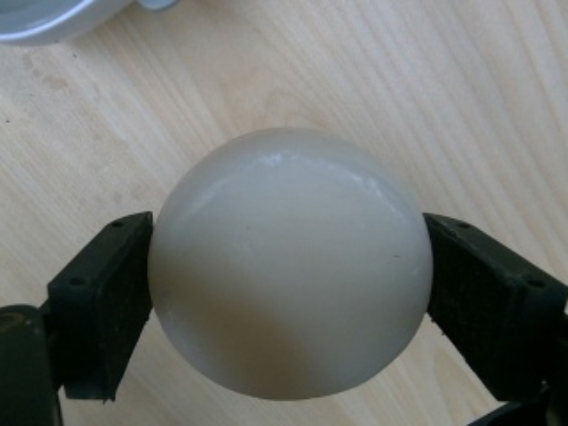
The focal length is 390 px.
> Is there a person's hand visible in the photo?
No, none is visible.
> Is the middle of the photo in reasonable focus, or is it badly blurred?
It is in reasonable focus, though the image is a little soft.
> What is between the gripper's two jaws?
A smooth, rounded, off-white object is between the jaws.
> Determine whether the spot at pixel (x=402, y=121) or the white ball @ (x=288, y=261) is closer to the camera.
When the spot at pixel (x=402, y=121) and the white ball @ (x=288, y=261) are compared by distance to the camera, the closer is the white ball @ (x=288, y=261).
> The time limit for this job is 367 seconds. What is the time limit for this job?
367 seconds
